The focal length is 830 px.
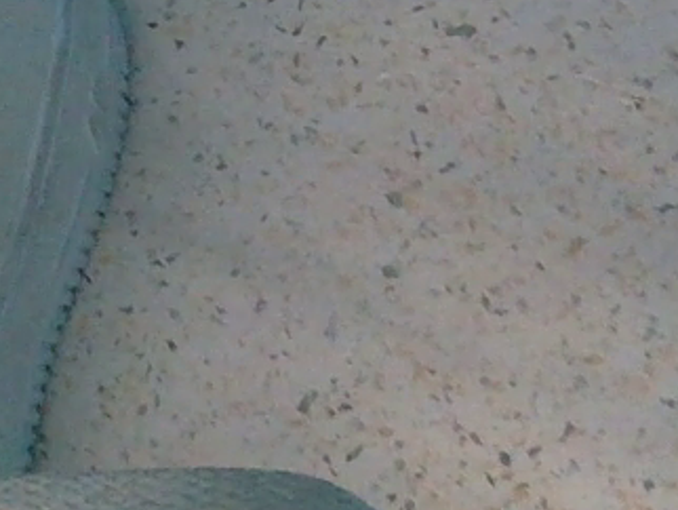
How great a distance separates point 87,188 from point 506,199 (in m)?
0.097

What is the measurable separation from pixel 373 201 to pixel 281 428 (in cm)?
5.8

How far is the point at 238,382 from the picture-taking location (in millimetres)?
195

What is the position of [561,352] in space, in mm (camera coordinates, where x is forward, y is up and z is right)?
(188, -23, 52)

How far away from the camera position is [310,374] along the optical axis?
0.193 m

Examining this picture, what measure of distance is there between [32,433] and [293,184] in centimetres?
8.4

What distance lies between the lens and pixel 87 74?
0.182 metres

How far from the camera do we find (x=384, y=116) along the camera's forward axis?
0.201m

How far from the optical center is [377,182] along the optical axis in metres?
0.199

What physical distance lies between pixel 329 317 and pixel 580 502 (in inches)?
2.83

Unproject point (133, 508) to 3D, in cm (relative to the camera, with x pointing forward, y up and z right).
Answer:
(8.5, -2.6, -2.1)

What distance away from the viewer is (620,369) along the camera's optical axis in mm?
186

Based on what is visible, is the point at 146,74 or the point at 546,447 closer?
the point at 546,447

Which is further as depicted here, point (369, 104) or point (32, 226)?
point (369, 104)

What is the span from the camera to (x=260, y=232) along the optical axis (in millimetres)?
200

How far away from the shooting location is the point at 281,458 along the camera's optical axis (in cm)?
19.1

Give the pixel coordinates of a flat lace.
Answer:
[93, 504]
